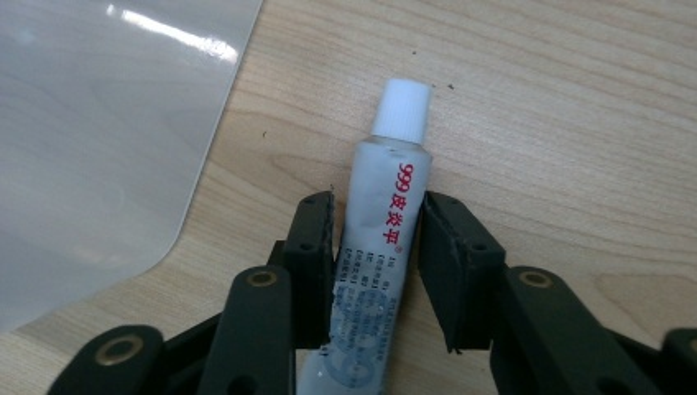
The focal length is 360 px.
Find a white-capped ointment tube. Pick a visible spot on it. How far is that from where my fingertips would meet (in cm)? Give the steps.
Where the fingertips would meet: pixel (376, 218), depth ≈ 11.2 cm
White-capped ointment tube: pixel (344, 366), depth ≈ 9.5 cm
Forward = object depth - fingertip depth = 9.5 - 11.2 = -1.7 cm
Right of the fingertips ≈ -1.0 cm
Down from the fingertips ≈ 3.8 cm
Distance = √(forward² + right² + down²) = √((-1.7)² + (-1.0)² + 3.8²) = 4.3 cm
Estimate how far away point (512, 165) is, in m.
0.112
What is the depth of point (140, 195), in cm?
12.3
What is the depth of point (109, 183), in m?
0.124
